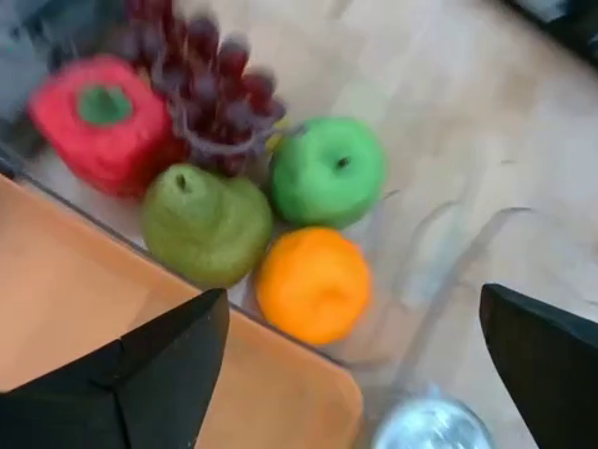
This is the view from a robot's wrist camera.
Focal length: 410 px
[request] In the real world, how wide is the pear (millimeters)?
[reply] 71
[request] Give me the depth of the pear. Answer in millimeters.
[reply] 210
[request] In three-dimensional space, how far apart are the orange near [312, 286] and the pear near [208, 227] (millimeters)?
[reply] 64
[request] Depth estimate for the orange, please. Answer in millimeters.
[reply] 221
